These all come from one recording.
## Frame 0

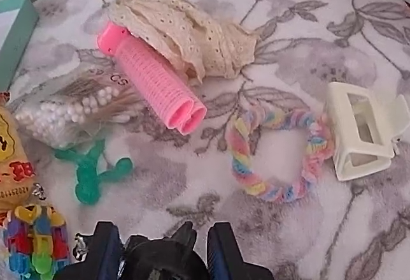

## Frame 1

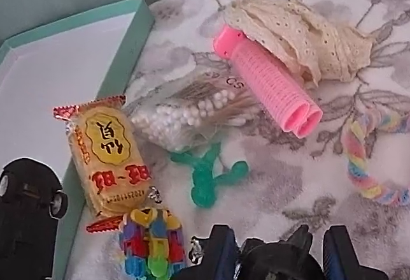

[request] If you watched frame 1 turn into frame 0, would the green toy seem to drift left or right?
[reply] left
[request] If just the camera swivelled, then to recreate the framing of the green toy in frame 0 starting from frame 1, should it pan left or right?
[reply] right
